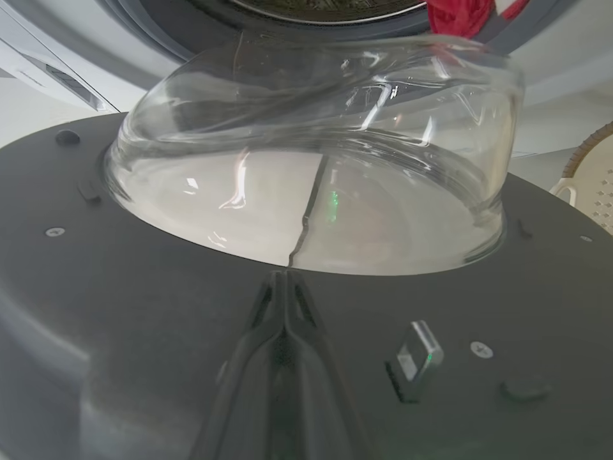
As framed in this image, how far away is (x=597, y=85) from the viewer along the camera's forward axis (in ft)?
1.077

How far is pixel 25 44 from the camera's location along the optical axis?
21.9 cm

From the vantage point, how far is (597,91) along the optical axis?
350mm

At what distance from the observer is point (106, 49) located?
0.228 meters

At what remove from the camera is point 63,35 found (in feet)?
0.688

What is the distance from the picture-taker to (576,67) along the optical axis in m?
0.311

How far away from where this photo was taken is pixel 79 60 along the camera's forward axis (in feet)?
0.770

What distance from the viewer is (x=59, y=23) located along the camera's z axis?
0.653ft
